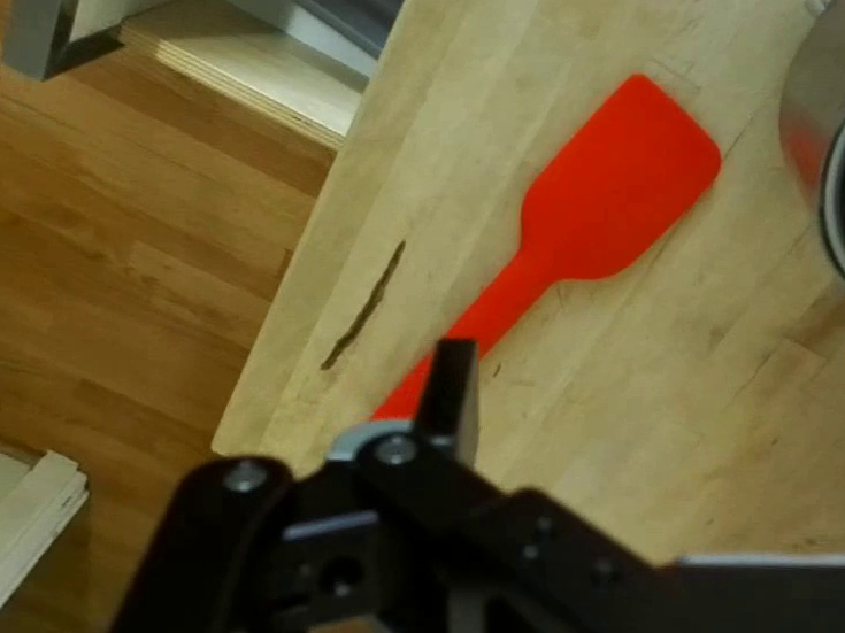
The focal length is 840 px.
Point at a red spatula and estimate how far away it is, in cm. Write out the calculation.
Pixel: (622, 185)
Endpoints: (529, 190), (618, 271)
Apparent size = √((618 − 529)² + (271 − 190)²) = 120 px
Physical size ≈ 5.2 cm
Depth = focal length × physical size / apparent size = 840 × 5.2 / 120 = 36.4 cm
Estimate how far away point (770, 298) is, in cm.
36.2
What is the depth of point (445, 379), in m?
0.139
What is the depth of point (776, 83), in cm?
31.9
